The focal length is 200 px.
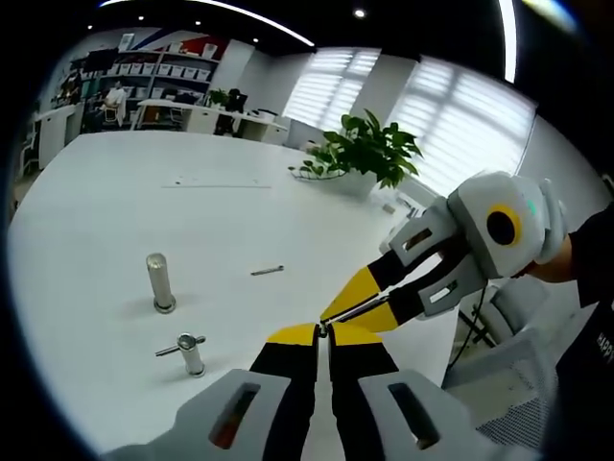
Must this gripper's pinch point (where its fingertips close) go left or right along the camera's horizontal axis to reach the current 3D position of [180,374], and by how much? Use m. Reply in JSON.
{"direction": "left", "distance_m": 0.124}

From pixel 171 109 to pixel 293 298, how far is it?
456.0 centimetres

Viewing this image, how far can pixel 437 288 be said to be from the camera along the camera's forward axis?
125mm

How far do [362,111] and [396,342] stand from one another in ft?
10.132

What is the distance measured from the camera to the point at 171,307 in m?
0.157

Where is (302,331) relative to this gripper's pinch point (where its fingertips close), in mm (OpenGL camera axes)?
(-12, 7, 17)

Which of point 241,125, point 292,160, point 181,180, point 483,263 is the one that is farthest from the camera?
point 241,125

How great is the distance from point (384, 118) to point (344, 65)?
1591mm

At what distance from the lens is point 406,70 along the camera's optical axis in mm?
2000

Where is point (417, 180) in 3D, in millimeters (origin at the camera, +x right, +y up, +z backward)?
(1179, 641, -2175)

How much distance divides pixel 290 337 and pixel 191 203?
33.9cm

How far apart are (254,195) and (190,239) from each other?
22.7 cm

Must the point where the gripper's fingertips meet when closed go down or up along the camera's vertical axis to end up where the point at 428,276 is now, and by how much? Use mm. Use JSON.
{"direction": "up", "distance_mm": 27}

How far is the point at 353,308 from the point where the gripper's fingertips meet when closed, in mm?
26

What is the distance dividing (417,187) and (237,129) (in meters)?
3.500

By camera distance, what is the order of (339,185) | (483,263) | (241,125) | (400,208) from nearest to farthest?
(483,263) < (339,185) < (400,208) < (241,125)

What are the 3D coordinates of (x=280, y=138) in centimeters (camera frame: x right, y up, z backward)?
(-63.8, 156.6, -306.3)

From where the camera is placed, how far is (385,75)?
7.316ft

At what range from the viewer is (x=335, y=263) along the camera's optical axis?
362mm

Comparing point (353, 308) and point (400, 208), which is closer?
point (353, 308)

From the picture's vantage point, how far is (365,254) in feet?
1.426

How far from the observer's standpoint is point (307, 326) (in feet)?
0.351

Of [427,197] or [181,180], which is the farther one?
[427,197]

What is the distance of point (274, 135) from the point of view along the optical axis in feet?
9.789

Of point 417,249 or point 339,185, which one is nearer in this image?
point 417,249

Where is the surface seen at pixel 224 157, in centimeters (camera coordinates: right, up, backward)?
(-32.3, 26.3, -60.9)

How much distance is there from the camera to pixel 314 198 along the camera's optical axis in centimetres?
60.5
